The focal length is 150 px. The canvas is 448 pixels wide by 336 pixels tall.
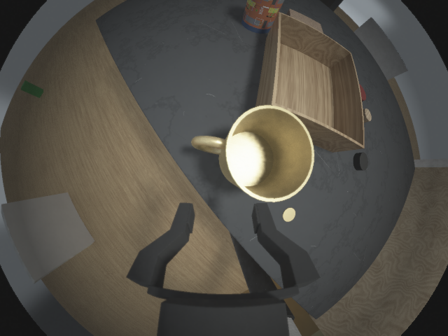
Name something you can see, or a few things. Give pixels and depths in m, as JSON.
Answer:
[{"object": "mug", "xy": [264, 153], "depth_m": 0.234}, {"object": "cylinder", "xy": [361, 161], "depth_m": 0.240}, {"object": "bin", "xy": [313, 84], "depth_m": 0.247}, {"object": "coin", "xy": [288, 214], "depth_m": 0.241}]

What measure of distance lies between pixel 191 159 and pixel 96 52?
2.029 meters

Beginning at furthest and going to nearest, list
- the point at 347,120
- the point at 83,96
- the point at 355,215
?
the point at 83,96
the point at 355,215
the point at 347,120

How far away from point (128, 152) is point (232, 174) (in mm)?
1133

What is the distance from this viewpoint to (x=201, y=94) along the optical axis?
229 mm

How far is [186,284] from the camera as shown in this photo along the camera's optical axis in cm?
102.0

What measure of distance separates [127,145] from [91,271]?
1.482 m

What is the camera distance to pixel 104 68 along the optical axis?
944mm

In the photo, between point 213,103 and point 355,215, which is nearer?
point 213,103

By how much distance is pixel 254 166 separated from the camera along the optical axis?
0.232 metres

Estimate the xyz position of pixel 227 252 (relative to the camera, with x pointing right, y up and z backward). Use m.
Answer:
(0.025, -0.662, -1.054)

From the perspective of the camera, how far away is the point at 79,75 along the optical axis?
90.5 centimetres

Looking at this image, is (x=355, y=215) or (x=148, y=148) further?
(x=148, y=148)

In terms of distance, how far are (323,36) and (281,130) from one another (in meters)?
0.253

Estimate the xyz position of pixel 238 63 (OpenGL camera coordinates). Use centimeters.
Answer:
(2.7, 19.5, -23.5)

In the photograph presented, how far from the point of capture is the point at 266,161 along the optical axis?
0.769ft

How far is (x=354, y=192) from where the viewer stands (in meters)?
0.261

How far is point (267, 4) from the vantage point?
15.4cm
